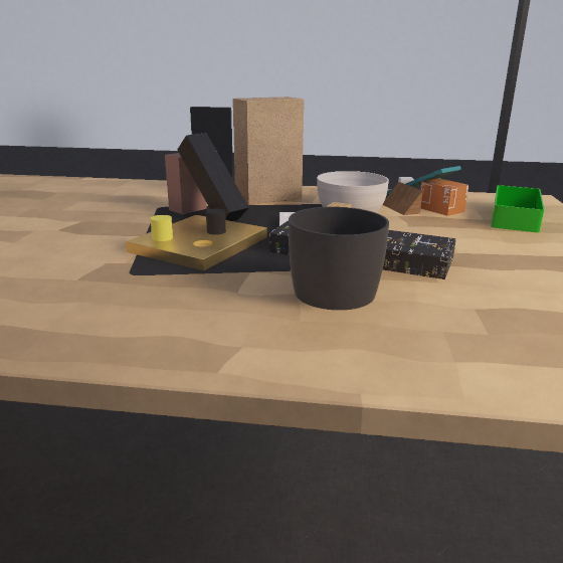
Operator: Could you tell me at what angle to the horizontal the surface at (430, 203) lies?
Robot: 90°
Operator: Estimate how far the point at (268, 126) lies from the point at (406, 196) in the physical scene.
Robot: 27.2cm
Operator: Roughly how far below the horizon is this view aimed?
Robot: 23°
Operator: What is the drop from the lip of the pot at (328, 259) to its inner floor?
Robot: 8.4cm
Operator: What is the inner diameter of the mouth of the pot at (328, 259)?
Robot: 10.4cm
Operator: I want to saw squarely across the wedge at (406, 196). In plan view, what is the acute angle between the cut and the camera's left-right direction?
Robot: 20°
